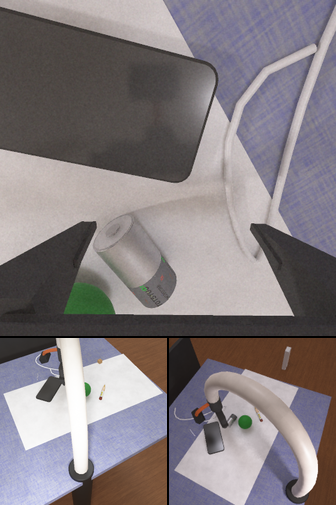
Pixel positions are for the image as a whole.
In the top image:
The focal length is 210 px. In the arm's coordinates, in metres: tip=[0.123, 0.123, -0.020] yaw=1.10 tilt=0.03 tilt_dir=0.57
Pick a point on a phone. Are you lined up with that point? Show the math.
Phone: at (68, 92)
Spot straight below the gripper: (170, 200)
Gap right in the image: about -0.060 m
Gap up in the image: about 0.075 m
Image right, in the arm's axes = (cos(yaw), sin(yaw)) = (cos(1.10), sin(1.10)) = (0.454, 0.891)
Image up, in the arm's axes = (-sin(yaw), cos(yaw)) = (-0.891, 0.454)
Move = gap right * image right + gap up * image up = -0.060 * (0.454, 0.891) + 0.075 * (-0.891, 0.454) = (-0.094, -0.019) m
Goal = tip + move = (0.123, 0.123) + (-0.094, -0.019) = (0.029, 0.104) m
Distance to move = sqrt((-0.094)^2 + (-0.019)^2) = 0.096 m
Lined up (within 0.02 m)? 0.096 >= 0.02, so no
